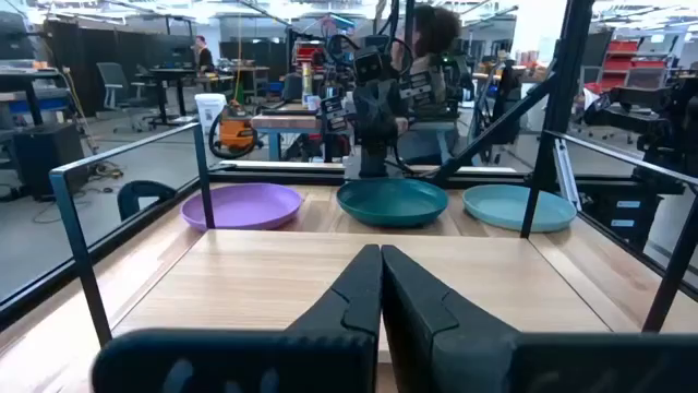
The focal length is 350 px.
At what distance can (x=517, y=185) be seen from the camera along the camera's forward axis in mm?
749

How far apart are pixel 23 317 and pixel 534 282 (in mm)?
569

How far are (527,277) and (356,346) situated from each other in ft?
1.527

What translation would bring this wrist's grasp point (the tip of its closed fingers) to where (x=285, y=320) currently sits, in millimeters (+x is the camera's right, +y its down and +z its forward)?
(-77, 104, 250)

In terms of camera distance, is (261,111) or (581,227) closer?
(581,227)

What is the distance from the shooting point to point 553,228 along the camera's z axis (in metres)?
0.559

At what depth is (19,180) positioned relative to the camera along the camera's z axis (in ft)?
10.079

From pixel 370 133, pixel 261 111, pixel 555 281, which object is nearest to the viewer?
pixel 555 281

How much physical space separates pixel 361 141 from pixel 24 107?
4237 millimetres

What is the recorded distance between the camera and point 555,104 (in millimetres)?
687

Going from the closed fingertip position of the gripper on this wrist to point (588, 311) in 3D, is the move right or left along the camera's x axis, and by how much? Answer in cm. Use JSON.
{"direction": "right", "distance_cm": 24.6}

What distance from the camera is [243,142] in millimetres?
4300

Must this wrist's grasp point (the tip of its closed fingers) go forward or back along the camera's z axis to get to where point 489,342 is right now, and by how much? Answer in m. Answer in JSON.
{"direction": "back", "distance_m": 0.067}

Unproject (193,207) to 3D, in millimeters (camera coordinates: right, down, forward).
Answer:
(-272, 15, 609)

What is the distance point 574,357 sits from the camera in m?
0.035

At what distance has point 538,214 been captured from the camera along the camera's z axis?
61.7cm

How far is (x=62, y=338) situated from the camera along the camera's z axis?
13.16 inches

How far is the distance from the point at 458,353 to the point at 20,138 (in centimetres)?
382.6

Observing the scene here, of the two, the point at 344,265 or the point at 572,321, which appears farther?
the point at 344,265

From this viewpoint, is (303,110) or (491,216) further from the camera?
(303,110)

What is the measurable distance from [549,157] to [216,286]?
0.675 meters

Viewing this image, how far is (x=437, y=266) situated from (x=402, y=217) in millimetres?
123

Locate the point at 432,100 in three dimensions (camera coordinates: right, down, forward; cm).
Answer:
(14.1, -17.1, 61.5)

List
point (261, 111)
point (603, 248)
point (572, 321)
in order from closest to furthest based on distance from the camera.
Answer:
1. point (572, 321)
2. point (603, 248)
3. point (261, 111)

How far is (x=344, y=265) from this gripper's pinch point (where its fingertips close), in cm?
35.4

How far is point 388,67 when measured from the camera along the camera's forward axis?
594 millimetres

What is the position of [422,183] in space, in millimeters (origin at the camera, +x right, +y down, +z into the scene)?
(140, -30, 693)
